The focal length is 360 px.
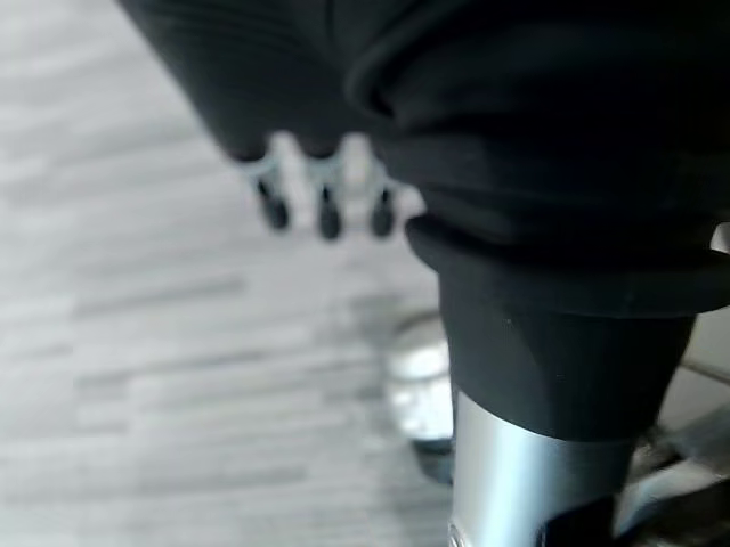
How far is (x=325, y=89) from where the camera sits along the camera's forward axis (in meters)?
0.093

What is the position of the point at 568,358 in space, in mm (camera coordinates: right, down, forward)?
(66, 22, 120)

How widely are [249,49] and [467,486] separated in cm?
18.3

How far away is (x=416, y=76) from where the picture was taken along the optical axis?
0.079 metres

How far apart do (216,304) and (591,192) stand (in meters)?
0.616

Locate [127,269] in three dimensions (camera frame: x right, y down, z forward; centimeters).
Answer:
(-43.1, -4.3, 62.9)

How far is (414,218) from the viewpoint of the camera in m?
0.132

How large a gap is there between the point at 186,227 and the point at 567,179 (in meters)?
0.657

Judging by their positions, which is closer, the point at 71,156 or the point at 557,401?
the point at 557,401

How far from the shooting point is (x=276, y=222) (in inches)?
6.77

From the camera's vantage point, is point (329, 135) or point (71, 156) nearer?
point (329, 135)

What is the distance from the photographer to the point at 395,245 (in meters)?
0.599

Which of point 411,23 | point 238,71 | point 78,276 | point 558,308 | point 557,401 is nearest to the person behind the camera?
point 411,23

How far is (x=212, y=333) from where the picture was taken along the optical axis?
61.2 cm

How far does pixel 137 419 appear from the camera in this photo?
0.620 metres

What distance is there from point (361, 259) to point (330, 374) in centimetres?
19.9

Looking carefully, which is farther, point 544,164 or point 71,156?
point 71,156

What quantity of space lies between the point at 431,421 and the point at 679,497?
356 millimetres

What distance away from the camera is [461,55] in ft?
0.266

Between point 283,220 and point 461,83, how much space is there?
0.348 ft

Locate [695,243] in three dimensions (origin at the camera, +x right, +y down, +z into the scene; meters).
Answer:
(0.091, -0.014, 0.101)

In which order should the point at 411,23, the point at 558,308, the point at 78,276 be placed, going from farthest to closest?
the point at 78,276
the point at 558,308
the point at 411,23

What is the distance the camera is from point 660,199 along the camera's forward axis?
3.67 inches
